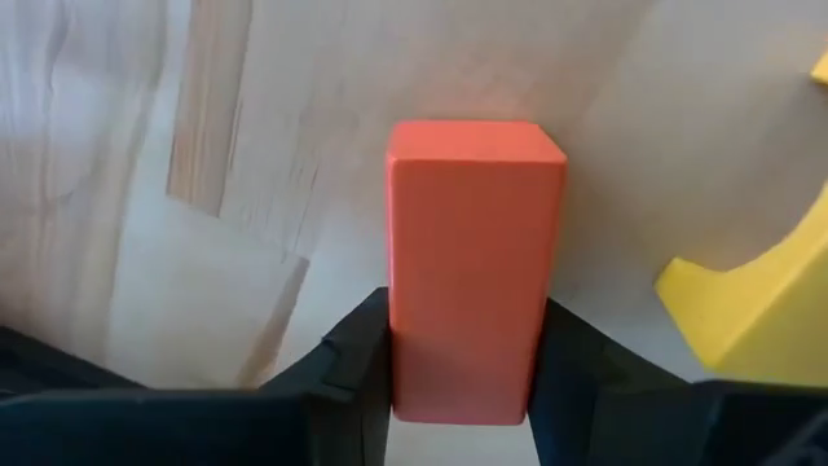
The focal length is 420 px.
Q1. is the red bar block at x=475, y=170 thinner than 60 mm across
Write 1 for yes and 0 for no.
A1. 1

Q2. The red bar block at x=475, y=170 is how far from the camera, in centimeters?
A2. Roughly 6.9 cm.

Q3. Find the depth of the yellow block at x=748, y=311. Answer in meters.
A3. 0.077 m.

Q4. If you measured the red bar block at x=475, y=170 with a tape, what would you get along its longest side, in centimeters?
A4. 6.5 cm.

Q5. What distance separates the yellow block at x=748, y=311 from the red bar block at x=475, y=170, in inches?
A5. Straight line: 2.3 in.

